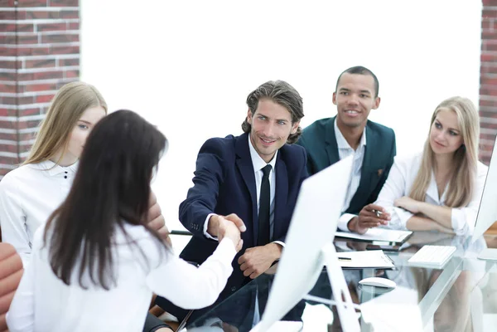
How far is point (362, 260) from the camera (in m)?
2.743
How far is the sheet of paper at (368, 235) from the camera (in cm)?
318.6
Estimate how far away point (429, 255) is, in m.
2.809
